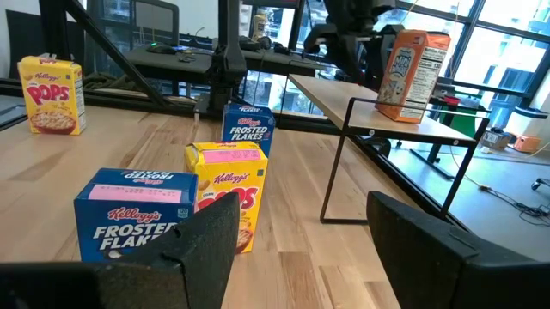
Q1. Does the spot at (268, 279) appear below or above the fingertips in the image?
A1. Below.

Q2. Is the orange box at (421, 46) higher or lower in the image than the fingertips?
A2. Higher.

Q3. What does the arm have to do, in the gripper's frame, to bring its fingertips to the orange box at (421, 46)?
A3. Right 175 mm, up 62 mm, forward 297 mm.

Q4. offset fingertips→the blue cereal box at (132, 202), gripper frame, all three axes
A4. Left 106 mm, down 36 mm, forward 60 mm.

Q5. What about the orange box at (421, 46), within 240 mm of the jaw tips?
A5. No.

